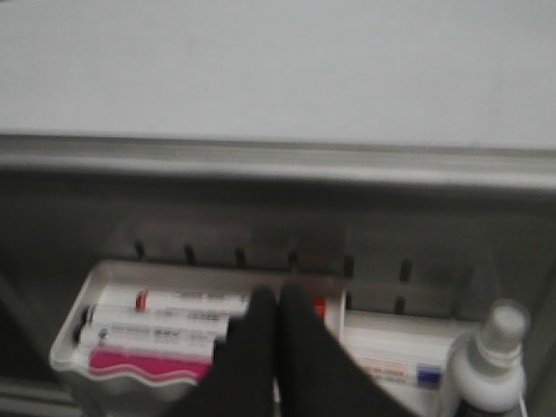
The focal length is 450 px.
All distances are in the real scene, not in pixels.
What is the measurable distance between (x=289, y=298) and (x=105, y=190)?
0.176 metres

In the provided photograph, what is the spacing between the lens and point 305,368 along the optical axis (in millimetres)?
77

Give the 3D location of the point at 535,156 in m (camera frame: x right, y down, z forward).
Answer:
(0.111, -0.022, 0.197)

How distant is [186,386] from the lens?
30.0cm

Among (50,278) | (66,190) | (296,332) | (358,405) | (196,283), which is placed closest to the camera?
(358,405)

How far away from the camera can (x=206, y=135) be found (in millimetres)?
220

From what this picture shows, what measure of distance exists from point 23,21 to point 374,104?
19.8cm

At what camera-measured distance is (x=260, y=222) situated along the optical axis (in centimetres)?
26.3

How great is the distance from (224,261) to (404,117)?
180 millimetres

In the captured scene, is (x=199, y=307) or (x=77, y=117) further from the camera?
(x=199, y=307)

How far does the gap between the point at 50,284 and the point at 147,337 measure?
0.401 ft

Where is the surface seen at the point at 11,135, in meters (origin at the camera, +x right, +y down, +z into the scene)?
(-0.140, -0.038, 0.240)

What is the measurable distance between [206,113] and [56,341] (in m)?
0.202

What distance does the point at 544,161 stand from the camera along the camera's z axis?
19.6cm

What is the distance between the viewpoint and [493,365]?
23.7cm

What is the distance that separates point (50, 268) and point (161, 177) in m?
0.198

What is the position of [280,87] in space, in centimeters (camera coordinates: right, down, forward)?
(0.1, -5.9, 21.9)

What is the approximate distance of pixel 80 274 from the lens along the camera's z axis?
369 mm

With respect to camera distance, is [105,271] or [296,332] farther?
[105,271]

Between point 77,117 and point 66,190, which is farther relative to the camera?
point 66,190

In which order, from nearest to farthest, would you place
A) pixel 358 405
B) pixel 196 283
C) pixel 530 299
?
pixel 358 405 → pixel 530 299 → pixel 196 283

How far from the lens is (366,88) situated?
0.212 metres

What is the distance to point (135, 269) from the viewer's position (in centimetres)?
35.5
